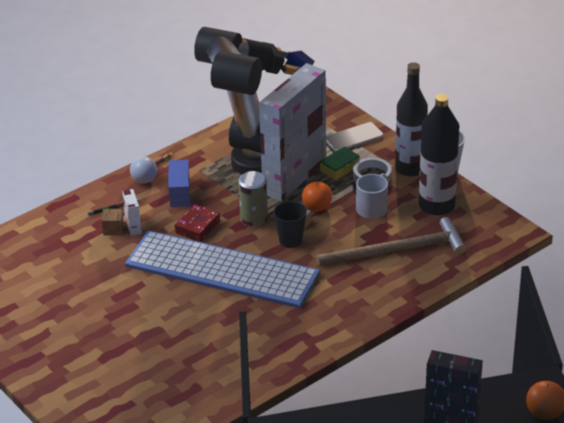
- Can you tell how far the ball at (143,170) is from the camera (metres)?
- In this image, the depth of the ball at (143,170) is roughly 3.99 m.
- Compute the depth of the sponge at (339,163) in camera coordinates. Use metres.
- The sponge at (339,163) sits 4.02 m from the camera.
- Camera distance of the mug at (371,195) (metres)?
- The camera is separated from the mug at (371,195) by 3.86 m.
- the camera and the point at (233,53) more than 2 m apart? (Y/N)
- Y
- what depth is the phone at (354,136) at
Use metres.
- From where the picture was taken, the phone at (354,136) is about 4.16 m away.
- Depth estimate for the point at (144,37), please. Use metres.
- In this image, the depth of the point at (144,37) is roughly 5.85 m.
